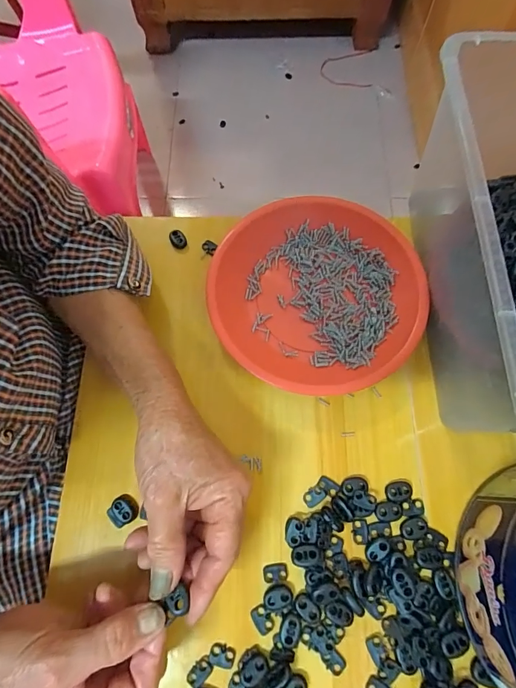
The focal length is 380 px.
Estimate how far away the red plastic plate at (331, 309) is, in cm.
35.7
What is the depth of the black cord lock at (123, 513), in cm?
30.7
